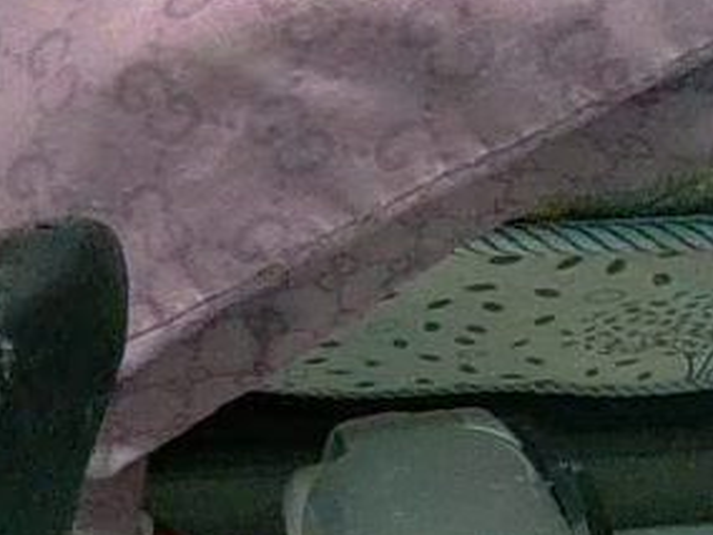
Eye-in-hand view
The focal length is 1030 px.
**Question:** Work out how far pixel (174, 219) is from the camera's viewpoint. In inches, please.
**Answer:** ~7.0 in

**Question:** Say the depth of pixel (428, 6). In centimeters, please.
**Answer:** ~15.6 cm

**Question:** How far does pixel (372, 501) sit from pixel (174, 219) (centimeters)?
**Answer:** ~9.9 cm

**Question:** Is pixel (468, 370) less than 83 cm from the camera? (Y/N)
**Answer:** Y

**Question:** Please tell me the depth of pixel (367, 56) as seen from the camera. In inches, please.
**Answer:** ~6.3 in

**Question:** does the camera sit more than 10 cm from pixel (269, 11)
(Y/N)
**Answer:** Y

